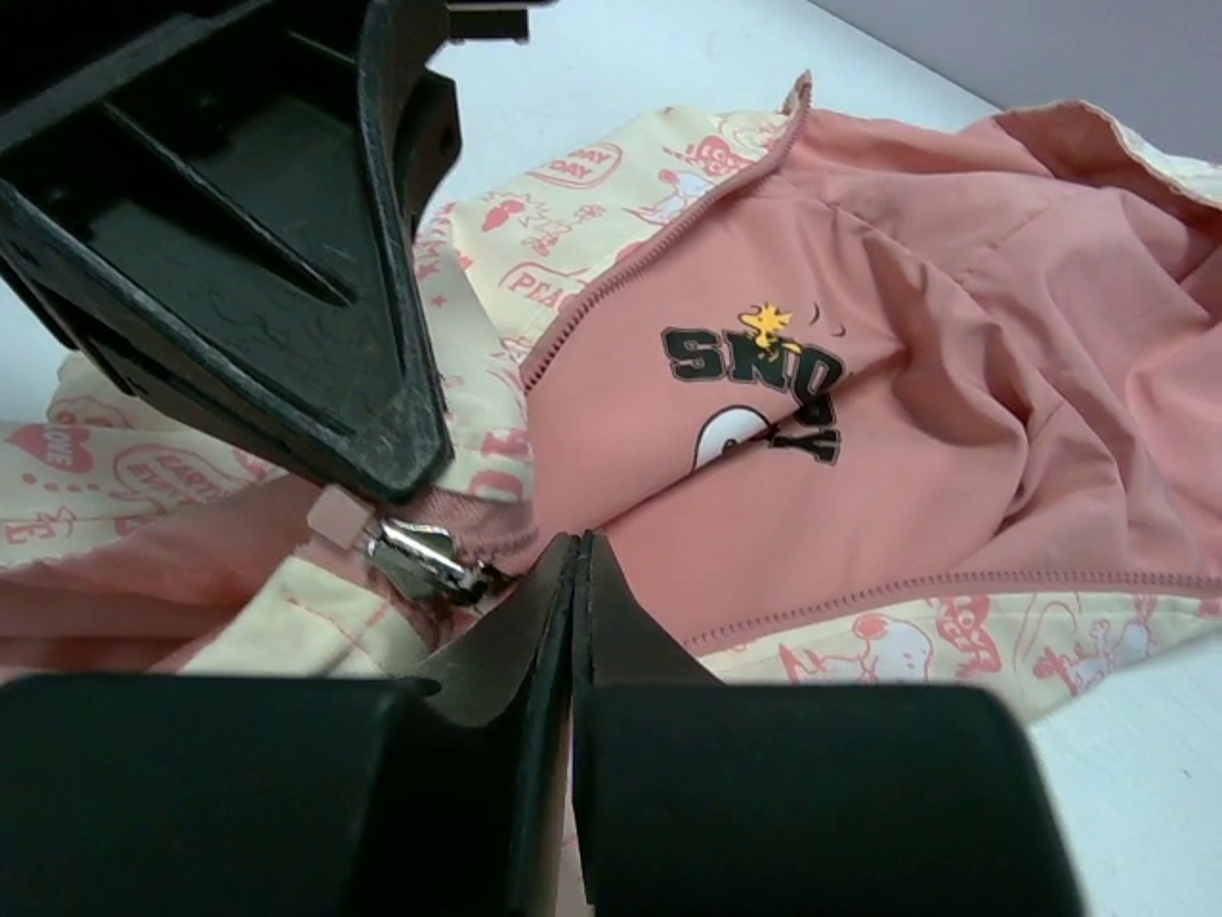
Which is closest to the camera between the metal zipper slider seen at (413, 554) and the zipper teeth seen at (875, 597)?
The metal zipper slider.

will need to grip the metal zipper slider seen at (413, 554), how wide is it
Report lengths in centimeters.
1.2 cm.

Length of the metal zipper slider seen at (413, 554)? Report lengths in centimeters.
2.0 cm.

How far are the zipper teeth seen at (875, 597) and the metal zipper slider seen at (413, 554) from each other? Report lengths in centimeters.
21.0 cm.

